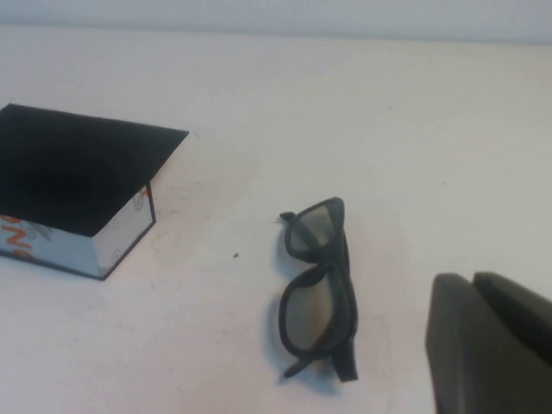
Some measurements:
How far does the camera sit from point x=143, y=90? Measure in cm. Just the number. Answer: 55.4
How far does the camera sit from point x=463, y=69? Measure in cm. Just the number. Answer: 62.7
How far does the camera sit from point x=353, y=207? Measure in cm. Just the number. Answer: 38.9
